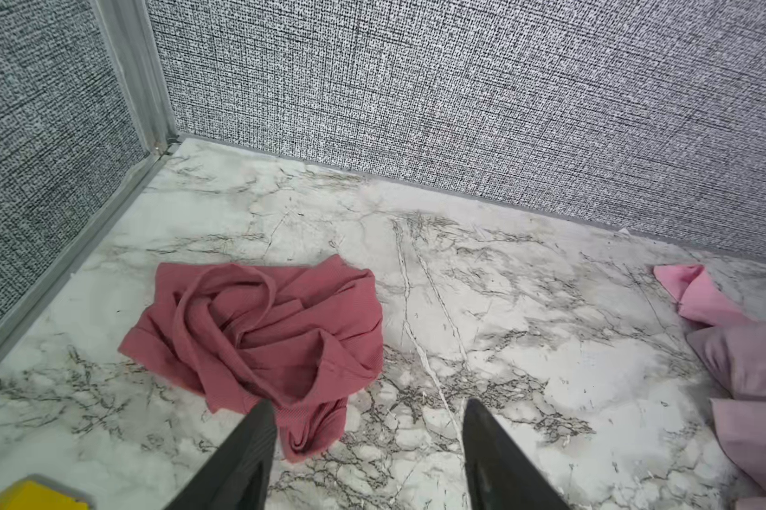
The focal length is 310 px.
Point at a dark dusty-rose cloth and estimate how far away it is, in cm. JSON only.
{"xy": [246, 334], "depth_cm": 27.2}
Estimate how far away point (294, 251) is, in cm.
38.6
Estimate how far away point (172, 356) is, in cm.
25.1
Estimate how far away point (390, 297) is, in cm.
37.1
